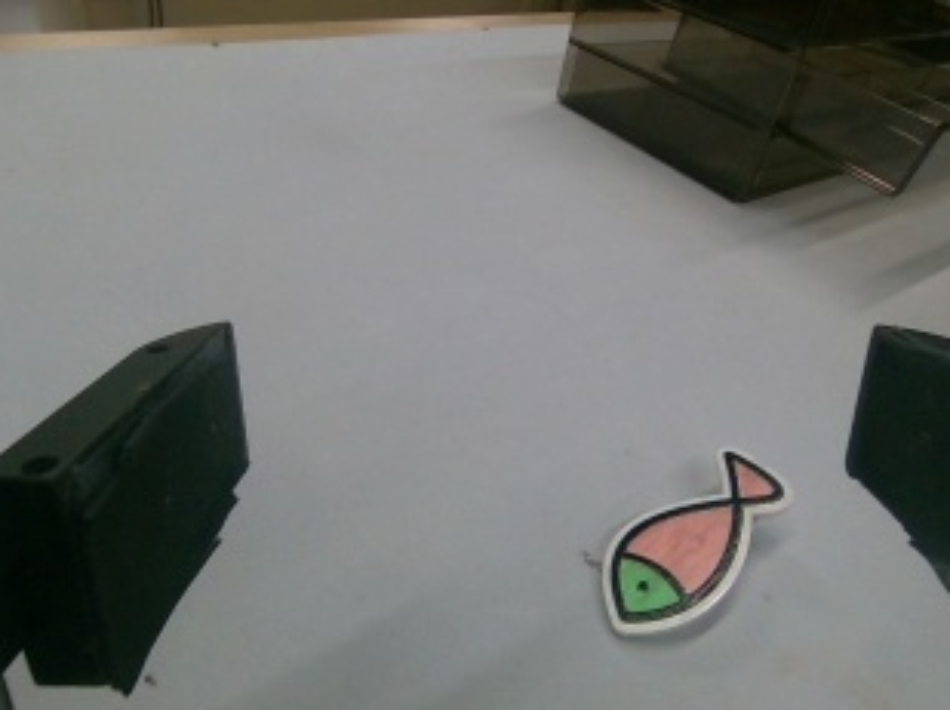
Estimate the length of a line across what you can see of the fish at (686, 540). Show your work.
Physical size ≈ 2.2 cm
Edges: (662, 509), (726, 592)
Size in pixels = √((726 - 662)² + (592 - 509)²) = 105 px
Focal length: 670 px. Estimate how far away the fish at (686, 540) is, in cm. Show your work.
Distance from the camera = focal length × physical size / size in pixels = 670 × 2.2 / 105 = 14.0 cm
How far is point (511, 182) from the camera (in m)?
0.294
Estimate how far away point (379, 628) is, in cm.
12.7
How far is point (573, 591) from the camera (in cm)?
13.9
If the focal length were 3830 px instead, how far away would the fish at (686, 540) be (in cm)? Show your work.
Distance from the camera = focal length × physical size / size in pixels = 3830 × 2.2 / 105 = 80.2 cm
